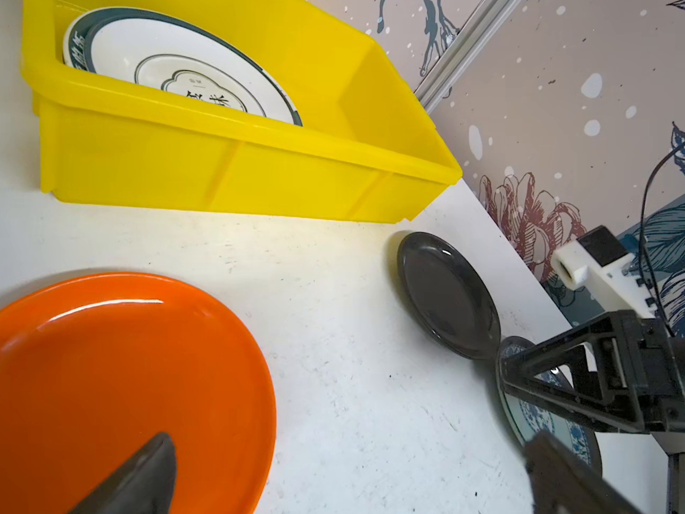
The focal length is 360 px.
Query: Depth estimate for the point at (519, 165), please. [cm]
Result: about 65.4 cm
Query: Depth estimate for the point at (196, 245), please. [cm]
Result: about 27.1 cm
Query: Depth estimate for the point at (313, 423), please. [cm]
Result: about 24.8 cm
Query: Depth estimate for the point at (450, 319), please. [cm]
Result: about 39.3 cm
